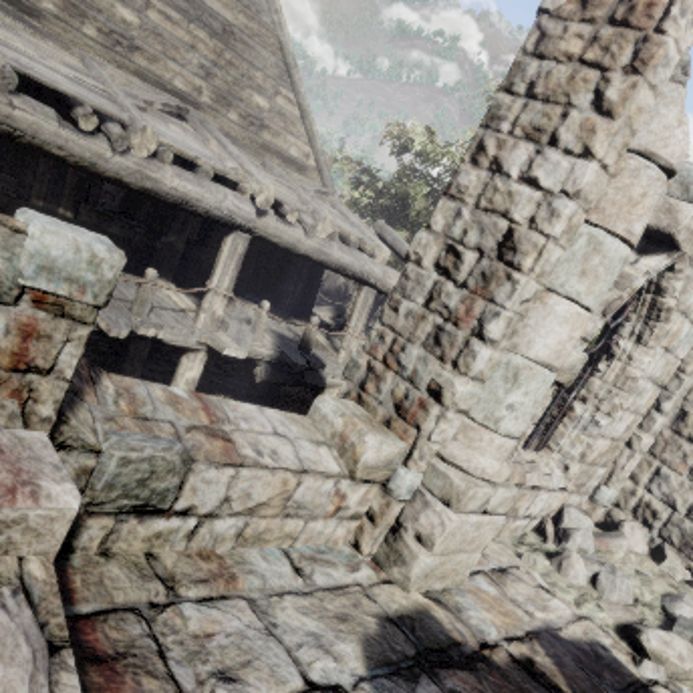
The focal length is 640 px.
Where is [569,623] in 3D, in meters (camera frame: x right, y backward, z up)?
(2.52, -7.04, -3.16)

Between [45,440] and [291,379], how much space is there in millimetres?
10168

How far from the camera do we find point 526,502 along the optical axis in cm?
855

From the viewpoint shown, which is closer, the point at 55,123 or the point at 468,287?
the point at 468,287

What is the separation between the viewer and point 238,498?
493 centimetres

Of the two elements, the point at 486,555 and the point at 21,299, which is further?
the point at 486,555

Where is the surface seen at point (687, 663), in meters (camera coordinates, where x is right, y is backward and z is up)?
(3.88, -7.03, -3.62)

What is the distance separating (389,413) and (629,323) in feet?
13.8

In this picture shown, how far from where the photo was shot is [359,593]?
5.46 meters

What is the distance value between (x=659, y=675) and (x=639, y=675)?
1.23 ft

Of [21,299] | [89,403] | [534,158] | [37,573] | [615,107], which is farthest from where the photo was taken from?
[534,158]

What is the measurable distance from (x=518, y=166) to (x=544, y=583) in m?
5.00

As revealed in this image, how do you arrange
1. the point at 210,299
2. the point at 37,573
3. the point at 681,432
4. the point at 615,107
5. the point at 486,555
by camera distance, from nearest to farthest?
the point at 37,573 → the point at 615,107 → the point at 486,555 → the point at 681,432 → the point at 210,299

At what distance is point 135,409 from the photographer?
177 inches

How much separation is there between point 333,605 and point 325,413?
5.79ft

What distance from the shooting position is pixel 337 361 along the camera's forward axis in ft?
48.3

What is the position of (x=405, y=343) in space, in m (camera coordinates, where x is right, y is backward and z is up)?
(0.56, -6.27, 0.00)

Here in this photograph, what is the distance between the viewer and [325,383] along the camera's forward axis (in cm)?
1352

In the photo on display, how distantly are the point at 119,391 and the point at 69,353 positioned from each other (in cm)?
132

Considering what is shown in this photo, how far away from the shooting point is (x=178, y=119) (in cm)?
1154

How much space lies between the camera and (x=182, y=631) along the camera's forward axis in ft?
12.9

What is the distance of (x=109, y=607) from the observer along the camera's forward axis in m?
3.84

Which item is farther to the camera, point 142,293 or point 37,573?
point 142,293
